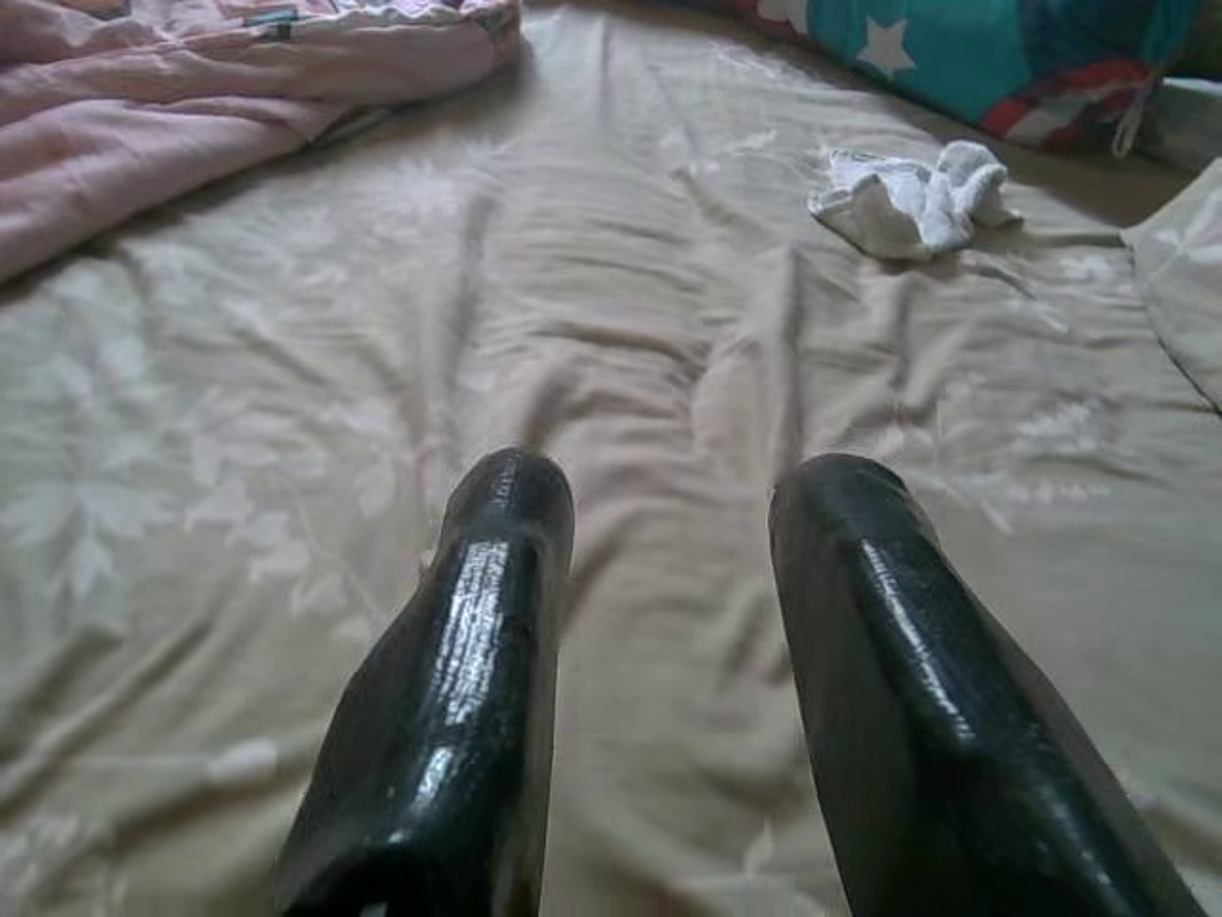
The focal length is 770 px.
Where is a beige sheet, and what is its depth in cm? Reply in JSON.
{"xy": [631, 304], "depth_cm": 50.0}
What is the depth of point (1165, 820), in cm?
28.7
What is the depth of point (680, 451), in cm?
40.9
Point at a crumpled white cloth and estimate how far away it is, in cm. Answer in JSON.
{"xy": [905, 195], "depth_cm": 60.7}
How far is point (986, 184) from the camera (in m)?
0.608
